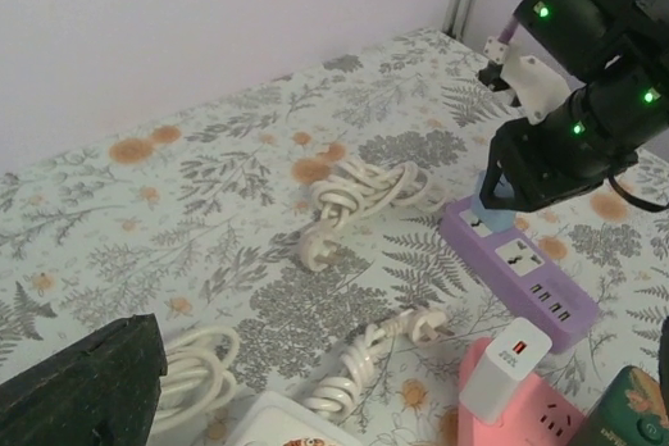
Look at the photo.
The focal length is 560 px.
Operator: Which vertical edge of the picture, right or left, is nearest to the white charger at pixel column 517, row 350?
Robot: Right.
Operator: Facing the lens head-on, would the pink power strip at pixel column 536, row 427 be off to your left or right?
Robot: Left.
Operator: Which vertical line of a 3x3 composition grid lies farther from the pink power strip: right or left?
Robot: Left.
